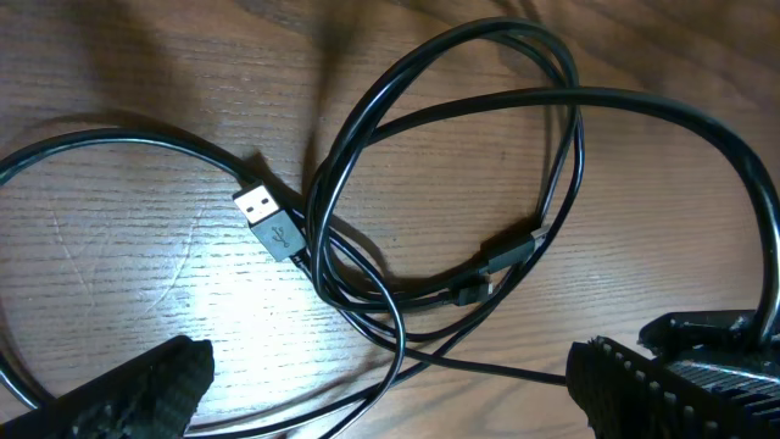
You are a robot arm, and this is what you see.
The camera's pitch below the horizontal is 57 degrees.
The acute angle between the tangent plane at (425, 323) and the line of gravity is 89 degrees.
